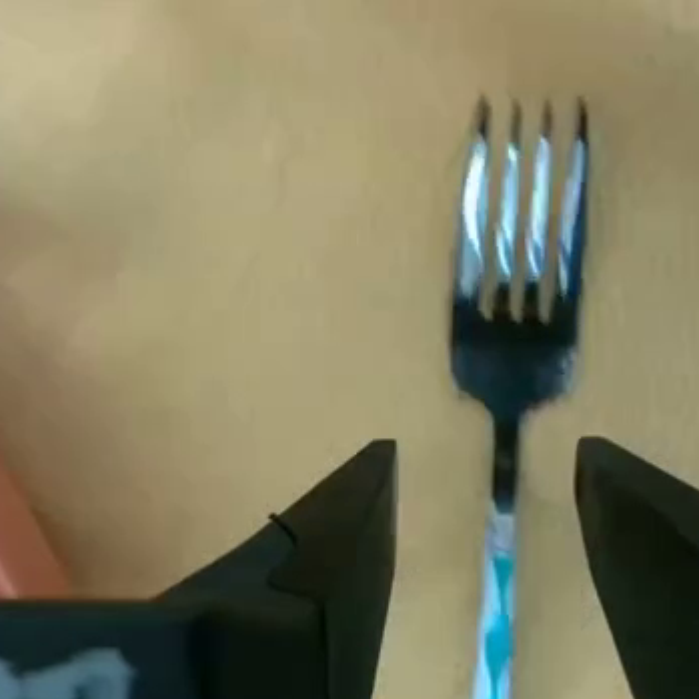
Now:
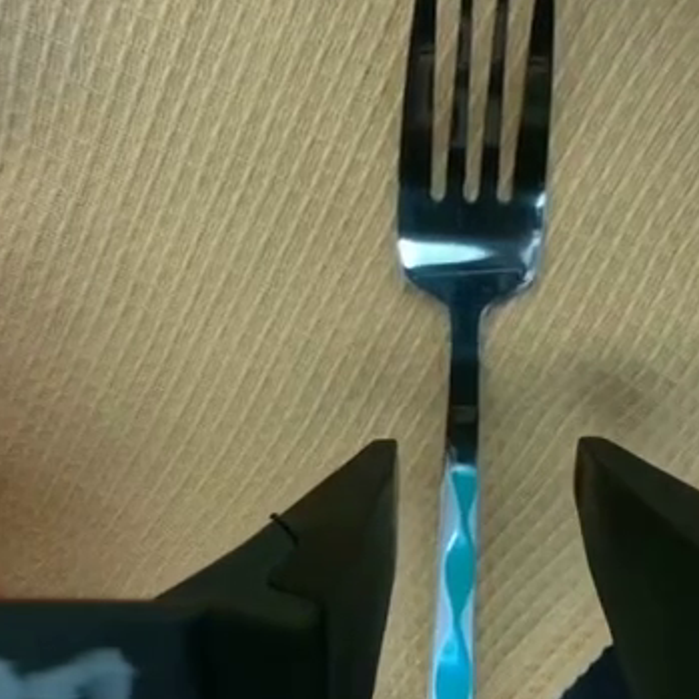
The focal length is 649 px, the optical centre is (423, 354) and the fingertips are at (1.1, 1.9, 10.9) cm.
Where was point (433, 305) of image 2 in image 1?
[481, 414]
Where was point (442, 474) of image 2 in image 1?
[486, 561]
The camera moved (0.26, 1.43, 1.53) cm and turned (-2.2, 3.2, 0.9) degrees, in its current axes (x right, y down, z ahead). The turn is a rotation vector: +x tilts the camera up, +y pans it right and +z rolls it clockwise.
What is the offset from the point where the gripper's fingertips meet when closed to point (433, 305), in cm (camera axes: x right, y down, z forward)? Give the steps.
Same point in image 1: (481, 414)
Lens distortion: small
Without the rotation = (481, 414) rotated by (2.2, -3.2, -0.9) degrees = (445, 388)
Disparity in y = 388 - 305 = 83 px
Pixels from centre = 388 - 354 = 34 px
Depth = (focal length · move down - pixels from centre · move ahead) / disparity = (649 · 1.43 - 34 · 1.53) / 83 = (928.07 - 52.02) / 83 = 876.05 / 83 = 10.6 cm
Right of the camera = (x - centre x) · depth / focal length = (433 - 423) · 10.6 / 649 = 0.2 cm
Down from the camera = (y - centre y) · depth / focal length = (305 - 354) · 10.6 / 649 = -0.8 cm
From the fingertips = (right, down, depth) - fingertips = (0.2, -0.8, 10.6) - (1.1, 1.9, 10.9) = (-0.9, -2.7, -0.3) cm
Would closing now pinch that exact spot? no
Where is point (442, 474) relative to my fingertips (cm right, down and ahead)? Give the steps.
Same point in image 1: (486, 561)
Lens distortion: small
Without the rotation = (486, 561) rotated by (2.2, -3.2, -0.9) degrees = (452, 532)
Disparity in y = 532 - 474 = 58 px
Pixels from centre = 532 - 354 = 178 px
Depth = (focal length · move down - pixels from centre · move ahead) / disparity = (649 · 1.43 - 178 · 1.53) / 58 = (928.07 - 272.34) / 58 = 655.73 / 58 = 11.3 cm
Right of the camera = (x - centre x) · depth / focal length = (442 - 423) · 11.3 / 649 = 0.3 cm
Down from the camera = (y - centre y) · depth / focal length = (474 - 354) · 11.3 / 649 = 2.1 cm
From the fingertips = (right, down, depth) - fingertips = (0.3, 2.1, 11.3) - (1.1, 1.9, 10.9) = (-0.8, 0.2, 0.4) cm
Would closing now pinch that exact spot? yes
